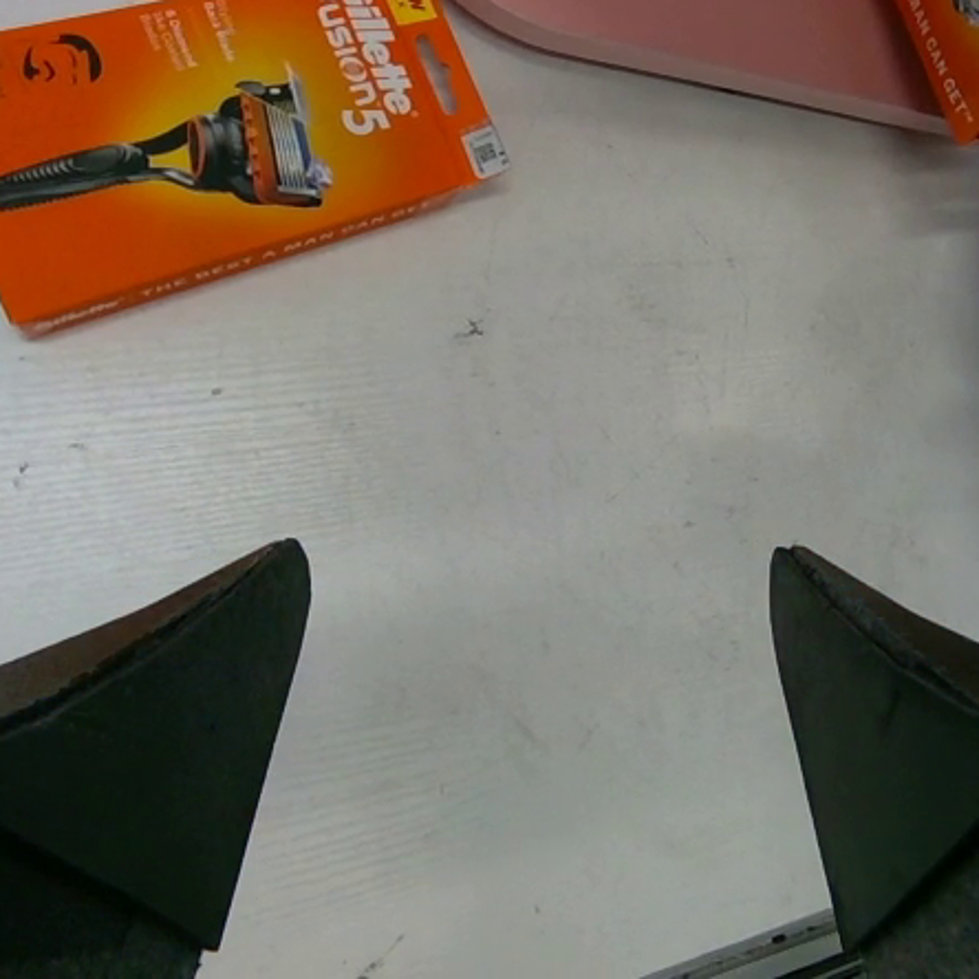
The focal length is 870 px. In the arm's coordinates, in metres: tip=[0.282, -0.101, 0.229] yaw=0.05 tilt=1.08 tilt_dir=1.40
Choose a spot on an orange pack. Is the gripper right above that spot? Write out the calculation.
Orange pack: at (137, 153)
Where the gripper would land: (366, 577)
Gap right in the picture ~ -0.093 m
Gap up in the picture ~ 0.151 m
Picture right, in the arm's axes = (cos(yaw), sin(yaw)) = (cos(0.05), sin(0.05)) = (0.999, 0.050)
Picture up, in the arm's axes = (-sin(yaw), cos(yaw)) = (-0.050, 0.999)
Move = gap right * picture right + gap up * picture up = -0.093 * (0.999, 0.050) + 0.151 * (-0.050, 0.999) = (-0.100, 0.146) m
New position = tip + move = (0.282, -0.101) + (-0.100, 0.146) = (0.182, 0.045) m
Distance to move = sqrt((-0.100)**2 + 0.146**2) = 0.177 m
Lined up (within 0.02 m)? 0.177 >= 0.02, so no
